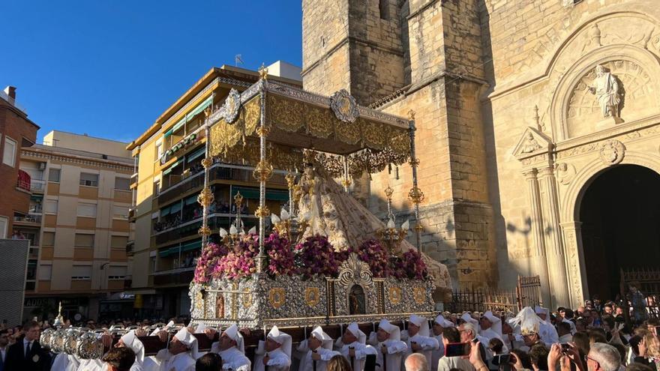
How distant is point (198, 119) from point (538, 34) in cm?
1940

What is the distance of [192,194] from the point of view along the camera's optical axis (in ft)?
84.1

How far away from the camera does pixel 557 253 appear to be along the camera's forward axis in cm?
1212

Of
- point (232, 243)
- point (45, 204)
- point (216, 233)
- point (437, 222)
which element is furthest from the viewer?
point (45, 204)

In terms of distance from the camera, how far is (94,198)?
33.4m

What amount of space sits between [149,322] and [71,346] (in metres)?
9.72

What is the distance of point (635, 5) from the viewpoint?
1123cm

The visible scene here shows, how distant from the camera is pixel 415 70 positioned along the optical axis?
1548 cm

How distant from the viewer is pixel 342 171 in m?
11.8

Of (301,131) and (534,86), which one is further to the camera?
(534,86)

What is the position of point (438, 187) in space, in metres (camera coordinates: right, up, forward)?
(2.94, -0.06, 14.13)

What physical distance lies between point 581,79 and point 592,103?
0.62m

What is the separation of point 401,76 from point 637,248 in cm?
913

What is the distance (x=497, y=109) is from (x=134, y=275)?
25.0 meters

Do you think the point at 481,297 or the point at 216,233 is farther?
the point at 216,233

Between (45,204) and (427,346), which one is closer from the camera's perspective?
(427,346)

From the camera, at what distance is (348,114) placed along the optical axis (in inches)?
380

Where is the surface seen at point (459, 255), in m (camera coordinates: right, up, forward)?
(3.28, -1.77, 13.20)

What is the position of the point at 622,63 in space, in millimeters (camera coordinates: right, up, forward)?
(6492, 2710, 11539)

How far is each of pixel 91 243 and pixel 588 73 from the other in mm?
30220

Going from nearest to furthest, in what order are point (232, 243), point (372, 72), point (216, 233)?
point (232, 243) → point (372, 72) → point (216, 233)

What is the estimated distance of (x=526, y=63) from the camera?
45.0ft

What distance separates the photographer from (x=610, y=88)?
11.6 metres
